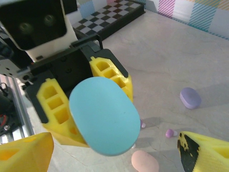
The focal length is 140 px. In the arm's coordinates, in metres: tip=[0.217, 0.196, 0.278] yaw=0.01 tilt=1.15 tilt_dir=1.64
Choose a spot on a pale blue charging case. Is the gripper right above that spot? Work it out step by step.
Pale blue charging case: at (107, 118)
Where the gripper would land: (114, 139)
Offset right in the picture ≈ -0.004 m
Offset up in the picture ≈ 0.011 m
Picture right, in the arm's axes = (cos(yaw), sin(yaw)) = (cos(0.01), sin(0.01)) = (1.000, 0.010)
Picture up, in the arm's axes = (-sin(yaw), cos(yaw)) = (-0.010, 1.000)
Move = offset right * picture right + offset up * picture up = -0.004 * (1.000, 0.010) + 0.011 * (-0.010, 1.000) = (-0.004, 0.011) m
New position = tip + move = (0.217, 0.196) + (-0.004, 0.011) = (0.213, 0.207) m
Length of the move = sqrt((-0.004)^2 + 0.011^2) = 0.012 m
Lined up (within 0.02 m)? 0.012 < 0.02, so yes
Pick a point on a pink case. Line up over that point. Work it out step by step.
Pink case: at (145, 162)
Where the gripper would land: (114, 139)
Offset right in the picture ≈ 0.033 m
Offset up in the picture ≈ 0.031 m (measured in the arm's xy plane; from this camera angle, the point appears below the landing spot)
Picture right, in the arm's axes = (cos(yaw), sin(yaw)) = (cos(0.01), sin(0.01)) = (1.000, 0.010)
Picture up, in the arm's axes = (-sin(yaw), cos(yaw)) = (-0.010, 1.000)
Move = offset right * picture right + offset up * picture up = 0.033 * (1.000, 0.010) + 0.031 * (-0.010, 1.000) = (0.033, 0.031) m
New position = tip + move = (0.217, 0.196) + (0.033, 0.031) = (0.250, 0.227) m
Length of the move = sqrt(0.033^2 + 0.031^2) = 0.045 m
Already lined up (within 0.02 m)? 0.045 >= 0.02, so no
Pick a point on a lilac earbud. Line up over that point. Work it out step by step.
Lilac earbud: at (170, 133)
Where the gripper would land: (114, 139)
Offset right in the picture ≈ 0.100 m
Offset up in the picture ≈ 0.091 m
Picture right, in the arm's axes = (cos(yaw), sin(yaw)) = (cos(0.01), sin(0.01)) = (1.000, 0.010)
Picture up, in the arm's axes = (-sin(yaw), cos(yaw)) = (-0.010, 1.000)
Move = offset right * picture right + offset up * picture up = 0.100 * (1.000, 0.010) + 0.091 * (-0.010, 1.000) = (0.099, 0.092) m
New position = tip + move = (0.217, 0.196) + (0.099, 0.092) = (0.316, 0.288) m
Length of the move = sqrt(0.099^2 + 0.092^2) = 0.135 m
Already lined up (within 0.02 m)? 0.135 >= 0.02, so no
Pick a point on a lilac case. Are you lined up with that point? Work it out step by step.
Lilac case: at (189, 97)
Where the gripper would land: (114, 139)
Offset right in the picture ≈ 0.168 m
Offset up in the picture ≈ 0.175 m
Picture right, in the arm's axes = (cos(yaw), sin(yaw)) = (cos(0.01), sin(0.01)) = (1.000, 0.010)
Picture up, in the arm's axes = (-sin(yaw), cos(yaw)) = (-0.010, 1.000)
Move = offset right * picture right + offset up * picture up = 0.168 * (1.000, 0.010) + 0.175 * (-0.010, 1.000) = (0.166, 0.177) m
New position = tip + move = (0.217, 0.196) + (0.166, 0.177) = (0.383, 0.373) m
Length of the move = sqrt(0.166^2 + 0.177^2) = 0.243 m
Lined up (within 0.02 m)? 0.243 >= 0.02, so no
